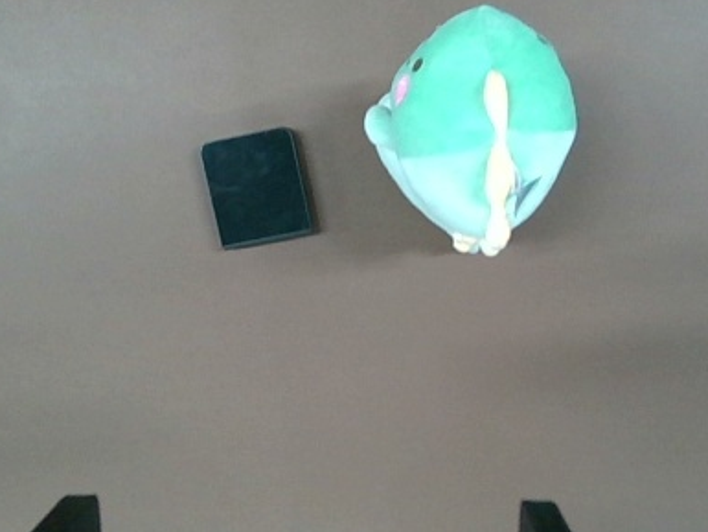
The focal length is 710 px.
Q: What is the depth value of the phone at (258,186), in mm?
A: roughly 547 millimeters
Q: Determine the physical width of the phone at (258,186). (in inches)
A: roughly 3.1 inches
